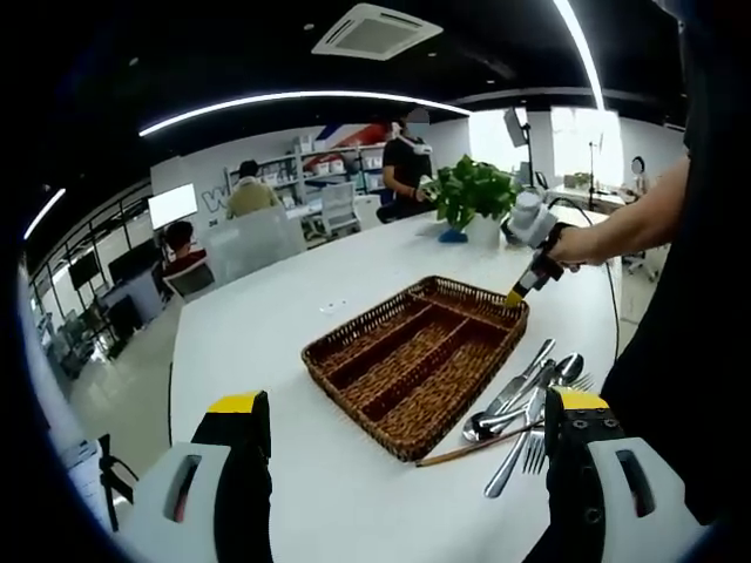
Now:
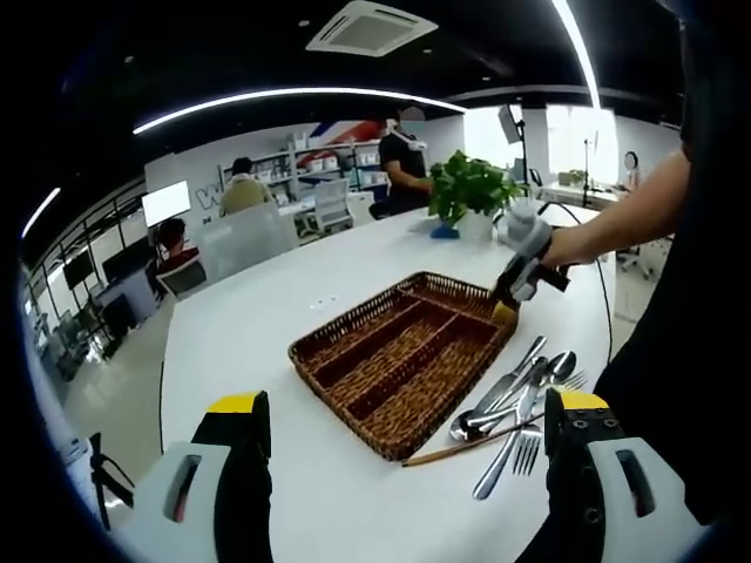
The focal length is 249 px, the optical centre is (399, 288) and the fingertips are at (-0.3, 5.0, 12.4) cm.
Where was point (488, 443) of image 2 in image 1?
[500, 444]
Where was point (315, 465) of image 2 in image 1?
[328, 465]
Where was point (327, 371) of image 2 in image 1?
[341, 374]
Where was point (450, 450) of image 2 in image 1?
[463, 450]
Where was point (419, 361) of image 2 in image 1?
[431, 364]
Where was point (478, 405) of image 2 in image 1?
[489, 406]
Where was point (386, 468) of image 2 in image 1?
[400, 468]
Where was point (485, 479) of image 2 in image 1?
[496, 478]
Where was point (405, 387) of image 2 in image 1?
[418, 389]
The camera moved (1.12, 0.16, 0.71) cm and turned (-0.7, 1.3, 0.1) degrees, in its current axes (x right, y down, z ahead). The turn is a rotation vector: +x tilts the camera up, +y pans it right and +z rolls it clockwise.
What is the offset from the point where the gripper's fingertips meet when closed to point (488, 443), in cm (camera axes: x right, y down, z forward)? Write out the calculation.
In image 1: (500, 444)
Lens distortion: too large to triangulate
Depth ≈ 24.3 cm
Right of the camera ≈ 10.8 cm
Down from the camera ≈ 18.8 cm
From the fingertips = (right, down, depth) − fingertips = (10.8, 18.8, 24.3) − (-0.3, 5.0, 12.4) = (11.1, 13.8, 11.9) cm
Between the fingers? no
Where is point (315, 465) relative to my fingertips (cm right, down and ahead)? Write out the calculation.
In image 1: (328, 465)
Lens distortion: too large to triangulate
Depth ≈ 23.6 cm
Right of the camera ≈ -10.4 cm
Down from the camera ≈ 21.8 cm
From the fingertips = (right, down, depth) − fingertips = (-10.4, 21.8, 23.6) − (-0.3, 5.0, 12.4) = (-10.1, 16.8, 11.2) cm
Between the fingers? no
